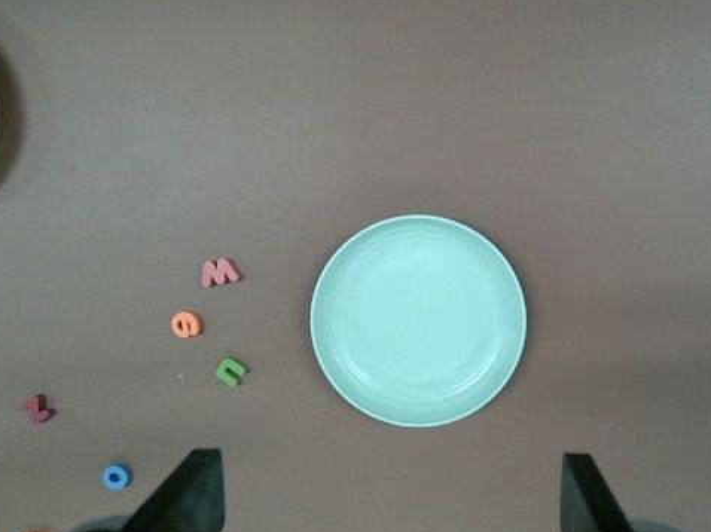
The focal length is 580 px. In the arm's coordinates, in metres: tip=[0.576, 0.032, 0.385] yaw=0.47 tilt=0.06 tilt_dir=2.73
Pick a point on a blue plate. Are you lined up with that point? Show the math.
Blue plate: pixel (420, 314)
Spot straight below the gripper: (434, 290)
Error right in the image ≈ -0.014 m
Error up in the image ≈ -0.023 m
Image right, in the arm's axes = (cos(yaw), sin(yaw)) = (cos(0.47), sin(0.47)) = (0.892, 0.453)
Image up, in the arm's axes = (-sin(yaw), cos(yaw)) = (-0.453, 0.892)
Move = error right · image right + error up · image up = -0.014 · (0.892, 0.453) + (-0.023) · (-0.453, 0.892) = (-0.002, -0.027) m
Target = tip + move = (0.576, 0.032) + (-0.002, -0.027) = (0.574, 0.005) m
Distance to move = √((-0.002)² + (-0.027)²) = 0.027 m
Lined up (within 0.02 m)? 0.027 ≥ 0.02, so no
